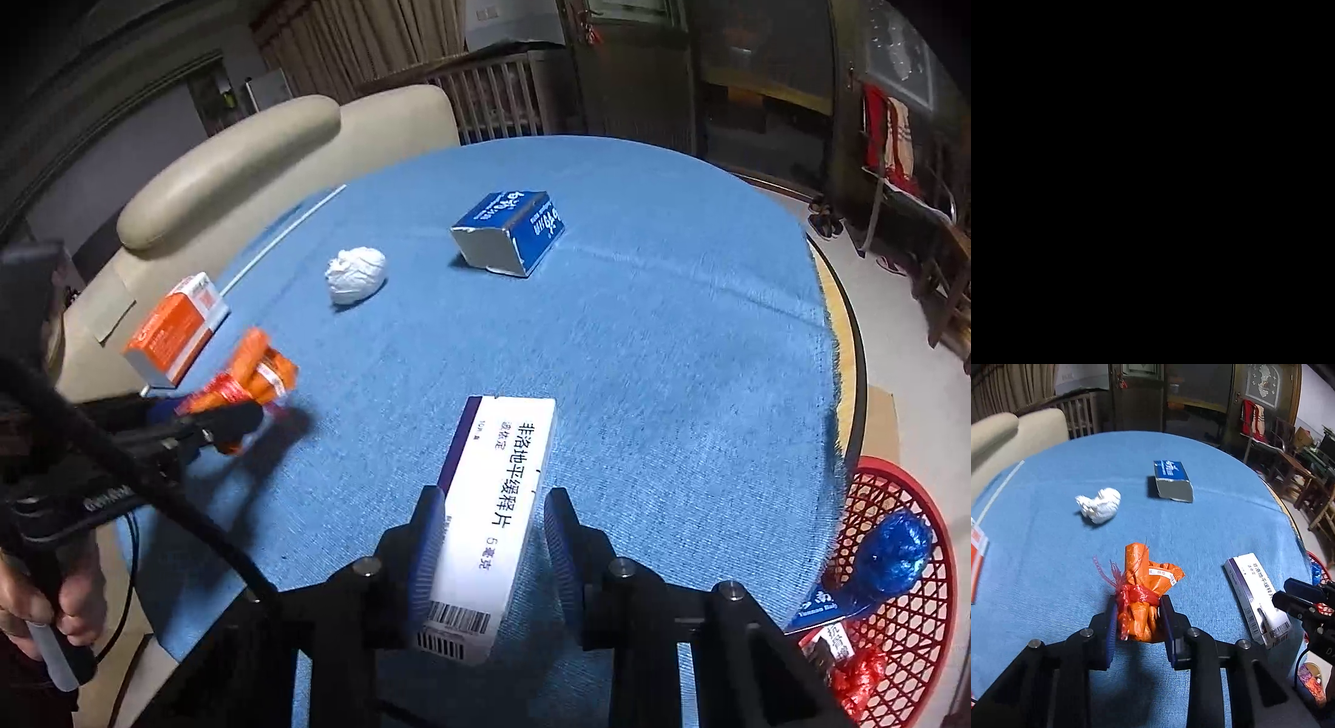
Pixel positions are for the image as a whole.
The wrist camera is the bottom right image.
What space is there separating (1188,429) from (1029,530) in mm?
2896

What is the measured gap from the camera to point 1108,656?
0.06 m

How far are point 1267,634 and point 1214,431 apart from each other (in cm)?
306.6

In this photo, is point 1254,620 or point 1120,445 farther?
point 1120,445

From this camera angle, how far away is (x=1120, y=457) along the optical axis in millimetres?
407

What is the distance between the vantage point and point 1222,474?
14.92 inches

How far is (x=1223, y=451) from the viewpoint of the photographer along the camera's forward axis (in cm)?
215.6

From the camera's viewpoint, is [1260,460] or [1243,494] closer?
[1243,494]

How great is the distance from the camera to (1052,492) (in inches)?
12.07

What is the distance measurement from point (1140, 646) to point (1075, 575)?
0.11 m

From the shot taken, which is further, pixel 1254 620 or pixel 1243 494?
pixel 1243 494

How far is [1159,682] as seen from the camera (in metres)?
0.13

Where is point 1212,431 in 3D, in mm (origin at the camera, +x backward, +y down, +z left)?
(-2284, -1896, -1023)

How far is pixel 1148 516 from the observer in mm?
263

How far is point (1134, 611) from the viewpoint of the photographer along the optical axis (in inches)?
3.91

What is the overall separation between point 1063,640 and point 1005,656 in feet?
0.29

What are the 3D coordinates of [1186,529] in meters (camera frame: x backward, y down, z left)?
(-0.251, -0.024, -0.049)
